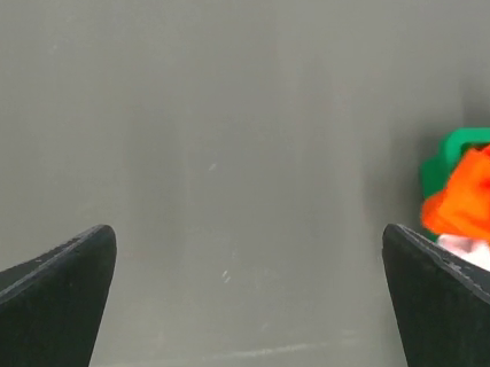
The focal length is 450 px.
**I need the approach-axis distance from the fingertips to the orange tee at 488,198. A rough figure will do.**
11 cm forward.

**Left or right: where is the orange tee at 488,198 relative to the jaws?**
It's right for the orange tee at 488,198.

